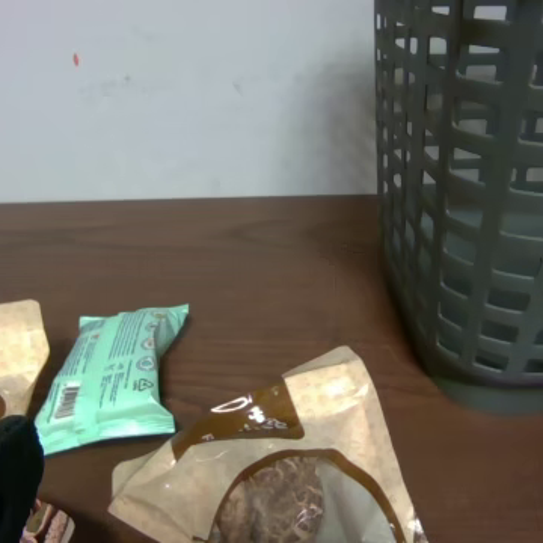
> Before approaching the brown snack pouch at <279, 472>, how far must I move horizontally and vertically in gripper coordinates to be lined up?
4 millimetres to the right, then 114 millimetres down
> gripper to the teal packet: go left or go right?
left
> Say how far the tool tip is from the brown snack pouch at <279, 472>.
about 149 millimetres
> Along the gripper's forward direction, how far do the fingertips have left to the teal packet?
about 153 millimetres
